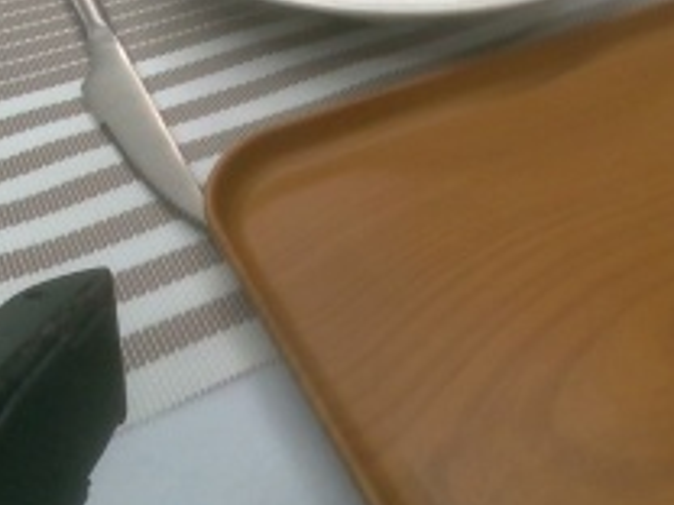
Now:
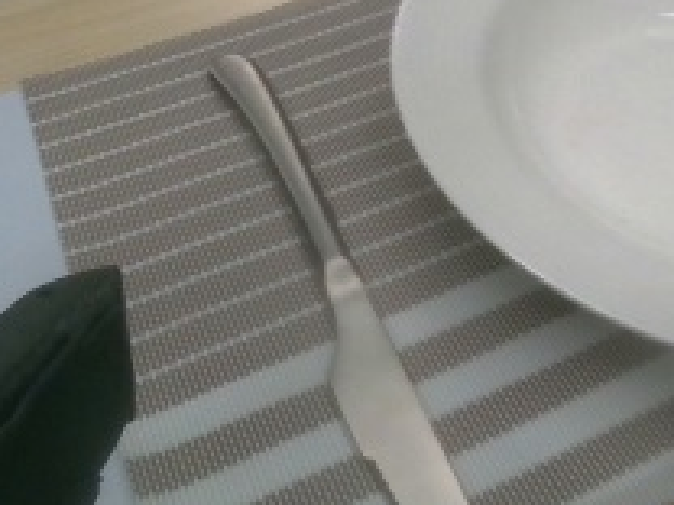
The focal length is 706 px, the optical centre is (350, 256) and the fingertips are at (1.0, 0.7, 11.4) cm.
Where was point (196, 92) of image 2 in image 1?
out of view
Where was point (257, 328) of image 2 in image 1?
[34, 73]
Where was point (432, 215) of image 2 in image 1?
[183, 11]
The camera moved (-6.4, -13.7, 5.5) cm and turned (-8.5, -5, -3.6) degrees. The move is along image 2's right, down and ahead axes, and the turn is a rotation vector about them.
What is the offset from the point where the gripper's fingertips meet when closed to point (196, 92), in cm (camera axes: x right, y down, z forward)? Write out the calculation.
Match in image 1: out of view, so can't triangulate
Depth by eye ~ 26.1 cm
Right of the camera = (x - centre x) * depth / focal length = (196 - 350) * 26.1 / 706 = -5.7 cm
Down from the camera = (y - centre y) * depth / focal length = (92 - 256) * 26.1 / 706 = -6.1 cm
From the fingertips = (right, down, depth) - fingertips = (-5.7, -6.1, 26.1) - (1.0, 0.7, 11.4) = (-6.7, -6.8, 14.7) cm
Would the fingertips close on that exact spot? no
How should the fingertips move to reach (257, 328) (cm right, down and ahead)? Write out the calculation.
Match in image 1: (34, 73)
Lens distortion: small
Without the rotation = (34, 73) rotated by (8.5, 5, 3.6) degrees = (106, -54)
Parallax in y = -54 - 328 = -382 px
Pixels from centre = -54 - 256 = -310 px
Depth = (focal length * move down - pixels from centre * move ahead) / parallax = (706 * (-13.7) - (-310) * 5.5) / (-382) = (-9672.2 - (-1705)) / (-382) = -7967.2 / (-382) = 20.9 cm
Right of the camera = (x - centre x) * depth / focal length = (257 - 350) * 20.9 / 706 = -2.8 cm
Down from the camera = (y - centre y) * depth / focal length = (328 - 256) * 20.9 / 706 = 2.1 cm
From the fingertips = (right, down, depth) - fingertips = (-2.8, 2.1, 20.9) - (1.0, 0.7, 11.4) = (-3.8, 1.4, 9.5) cm
Would the fingertips close on that exact spot? no
